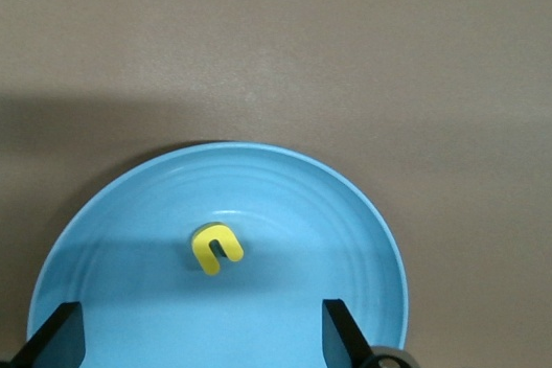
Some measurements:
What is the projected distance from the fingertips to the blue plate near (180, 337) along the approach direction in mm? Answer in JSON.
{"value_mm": 53}
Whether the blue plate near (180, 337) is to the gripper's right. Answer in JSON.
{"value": false}
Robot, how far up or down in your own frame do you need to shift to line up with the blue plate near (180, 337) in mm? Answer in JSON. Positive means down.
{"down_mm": 45}
